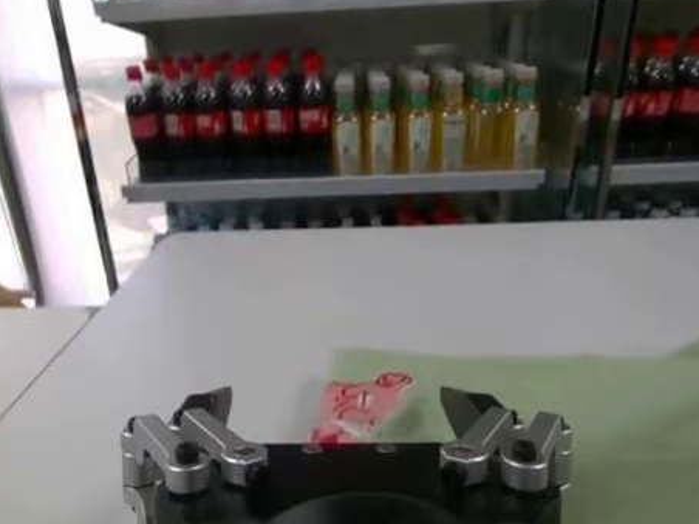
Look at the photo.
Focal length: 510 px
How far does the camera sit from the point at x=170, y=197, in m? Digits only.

1.080

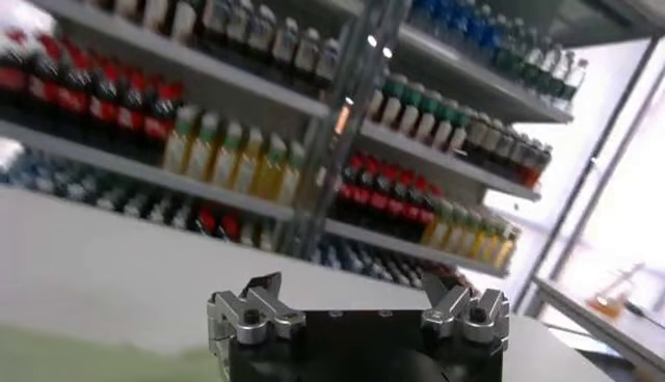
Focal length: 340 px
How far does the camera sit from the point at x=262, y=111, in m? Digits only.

1.386

